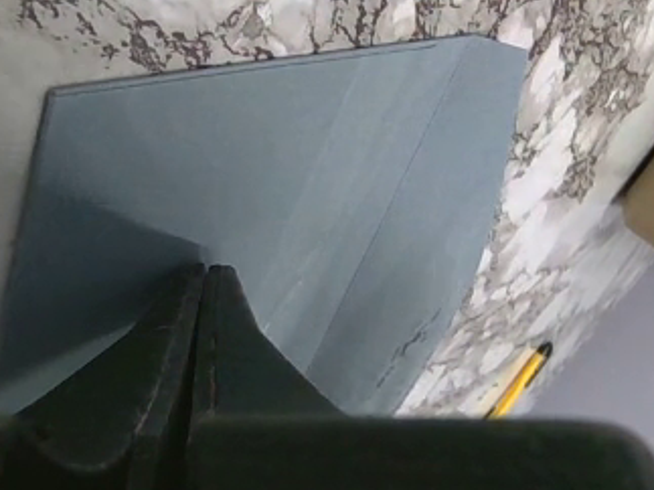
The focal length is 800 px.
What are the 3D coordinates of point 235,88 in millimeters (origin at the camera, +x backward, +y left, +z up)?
(-122, 14, 25)

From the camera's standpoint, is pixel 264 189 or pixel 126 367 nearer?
pixel 126 367

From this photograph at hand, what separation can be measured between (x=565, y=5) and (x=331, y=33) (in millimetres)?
102

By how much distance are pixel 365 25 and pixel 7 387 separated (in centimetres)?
8.7

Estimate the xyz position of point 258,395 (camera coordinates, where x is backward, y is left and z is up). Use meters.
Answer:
(-0.086, 0.008, -0.016)

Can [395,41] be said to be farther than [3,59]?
Yes

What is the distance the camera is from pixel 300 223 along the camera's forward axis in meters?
0.168

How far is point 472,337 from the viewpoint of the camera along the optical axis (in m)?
0.401

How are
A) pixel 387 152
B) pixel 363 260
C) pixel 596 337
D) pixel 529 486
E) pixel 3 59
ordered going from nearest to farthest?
pixel 529 486
pixel 3 59
pixel 387 152
pixel 363 260
pixel 596 337

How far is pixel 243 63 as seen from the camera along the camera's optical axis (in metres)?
0.120

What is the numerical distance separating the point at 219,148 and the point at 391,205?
0.078 m

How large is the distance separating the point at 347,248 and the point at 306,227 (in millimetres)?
25

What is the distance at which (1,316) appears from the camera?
0.115m

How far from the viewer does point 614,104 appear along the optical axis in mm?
323

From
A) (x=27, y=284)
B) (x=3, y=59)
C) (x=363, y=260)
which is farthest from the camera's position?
(x=363, y=260)

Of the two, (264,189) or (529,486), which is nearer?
(529,486)

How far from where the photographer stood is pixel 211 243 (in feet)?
0.479

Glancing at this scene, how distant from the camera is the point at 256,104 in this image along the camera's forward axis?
12.9cm

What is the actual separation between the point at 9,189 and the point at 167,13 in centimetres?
3.1

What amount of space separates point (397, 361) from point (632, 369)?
707 millimetres

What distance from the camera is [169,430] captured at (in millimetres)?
76

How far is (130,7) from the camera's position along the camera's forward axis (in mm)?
95

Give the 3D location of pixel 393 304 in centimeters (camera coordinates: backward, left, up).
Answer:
(-24.8, -2.0, -1.8)
